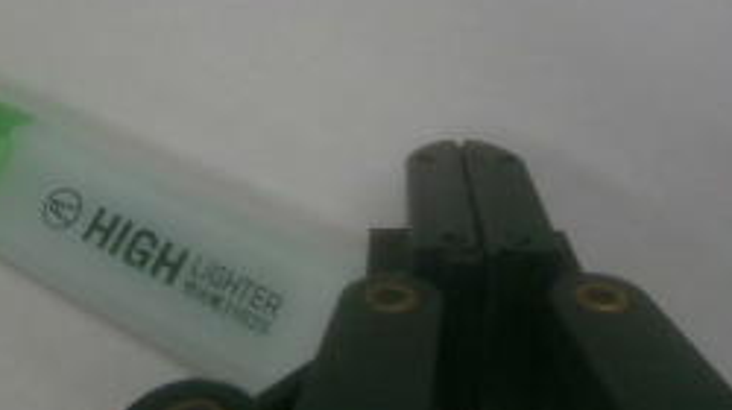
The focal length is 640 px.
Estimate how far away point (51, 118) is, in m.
0.128
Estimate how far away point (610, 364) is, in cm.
5.9
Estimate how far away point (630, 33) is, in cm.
12.2
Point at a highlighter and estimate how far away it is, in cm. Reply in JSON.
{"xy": [218, 282], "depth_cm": 10.0}
